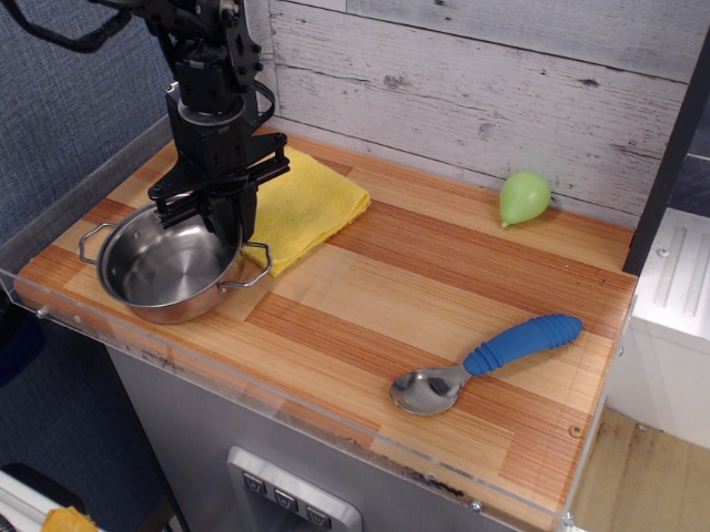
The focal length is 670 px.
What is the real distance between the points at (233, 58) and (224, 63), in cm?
1.1
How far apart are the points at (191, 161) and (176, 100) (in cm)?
4.2
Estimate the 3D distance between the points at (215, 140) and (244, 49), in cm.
5.8
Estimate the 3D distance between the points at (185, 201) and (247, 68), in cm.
9.9
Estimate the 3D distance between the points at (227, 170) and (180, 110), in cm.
5.0
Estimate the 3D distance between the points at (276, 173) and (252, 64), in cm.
9.1
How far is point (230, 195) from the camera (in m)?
0.46
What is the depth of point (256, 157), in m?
0.45
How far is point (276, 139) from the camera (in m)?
0.46
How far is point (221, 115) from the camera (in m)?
0.40
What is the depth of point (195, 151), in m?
0.43
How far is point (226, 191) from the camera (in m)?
0.45
